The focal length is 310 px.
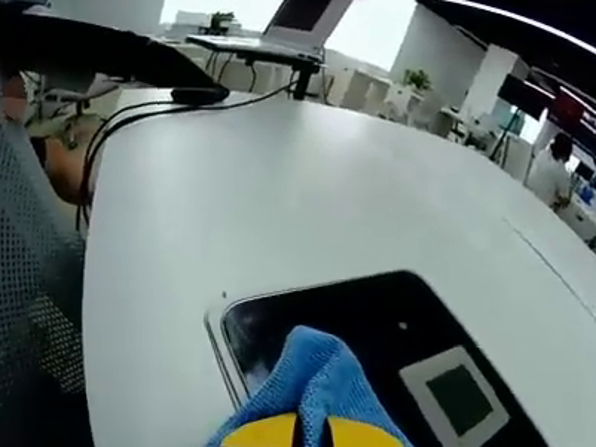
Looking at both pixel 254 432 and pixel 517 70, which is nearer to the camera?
pixel 254 432

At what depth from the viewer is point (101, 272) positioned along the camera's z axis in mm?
158

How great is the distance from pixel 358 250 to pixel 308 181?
11.0 cm

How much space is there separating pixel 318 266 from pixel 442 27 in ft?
21.524

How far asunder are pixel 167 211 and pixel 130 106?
0.292 m

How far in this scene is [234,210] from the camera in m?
0.245

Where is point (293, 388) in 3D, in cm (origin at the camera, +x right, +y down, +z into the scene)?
(-0.2, 6.8, 11.6)

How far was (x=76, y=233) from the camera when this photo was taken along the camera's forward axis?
0.178 m

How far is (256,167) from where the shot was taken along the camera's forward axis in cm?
32.3

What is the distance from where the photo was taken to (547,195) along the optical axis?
1.792 m

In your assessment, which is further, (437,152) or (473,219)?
(437,152)

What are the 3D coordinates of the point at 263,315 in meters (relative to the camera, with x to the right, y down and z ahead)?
(-0.018, 0.049, 0.161)

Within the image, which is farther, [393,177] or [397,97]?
[397,97]

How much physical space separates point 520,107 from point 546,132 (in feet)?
5.964

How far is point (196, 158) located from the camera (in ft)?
1.016

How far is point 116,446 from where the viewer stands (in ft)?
0.281

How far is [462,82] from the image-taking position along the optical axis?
5.442 meters

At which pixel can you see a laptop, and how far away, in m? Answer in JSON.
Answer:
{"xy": [306, 11], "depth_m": 0.734}
